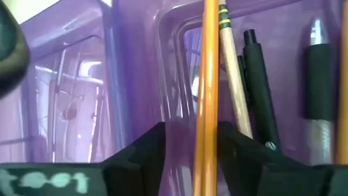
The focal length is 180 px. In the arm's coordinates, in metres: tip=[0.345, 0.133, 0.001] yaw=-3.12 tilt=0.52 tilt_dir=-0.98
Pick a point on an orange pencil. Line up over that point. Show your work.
Orange pencil: pixel (206, 82)
Spot straight below the gripper: (191, 130)
Gap right in the picture ≈ 0.012 m
Gap up in the picture ≈ 0.028 m
Picture right, in the arm's axes = (cos(yaw), sin(yaw)) = (cos(-3.12), sin(-3.12)) = (-1.000, -0.022)
Picture up, in the arm's axes = (-sin(yaw), cos(yaw)) = (0.022, -1.000)
Move = gap right * picture right + gap up * picture up = 0.012 * (-1.000, -0.022) + 0.028 * (0.022, -1.000) = (-0.011, -0.028) m
Target = tip + move = (0.345, 0.133) + (-0.011, -0.028) = (0.334, 0.105) m
Distance to move = sqrt((-0.011)^2 + (-0.028)^2) = 0.030 m
Lined up already (within 0.02 m)? 0.030 >= 0.02, so no
